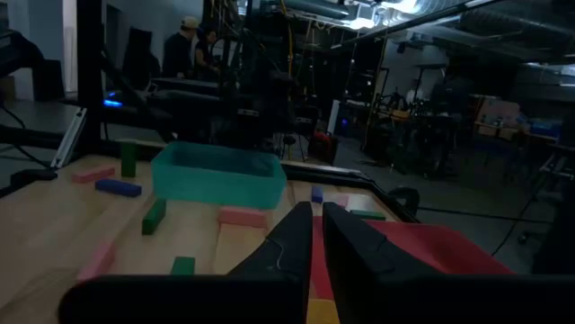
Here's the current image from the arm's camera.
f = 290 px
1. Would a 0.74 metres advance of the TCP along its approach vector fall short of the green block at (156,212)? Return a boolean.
false
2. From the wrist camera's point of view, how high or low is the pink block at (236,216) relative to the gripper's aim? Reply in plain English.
Estimate: 0.204 metres down.
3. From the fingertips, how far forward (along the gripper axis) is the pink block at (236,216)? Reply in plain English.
About 0.340 metres.
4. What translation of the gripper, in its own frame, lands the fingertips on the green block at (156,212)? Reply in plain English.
The gripper should go 0.219 metres left, 0.175 metres down and 0.301 metres forward.
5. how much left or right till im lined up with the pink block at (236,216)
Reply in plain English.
Looks like 0.102 metres left.
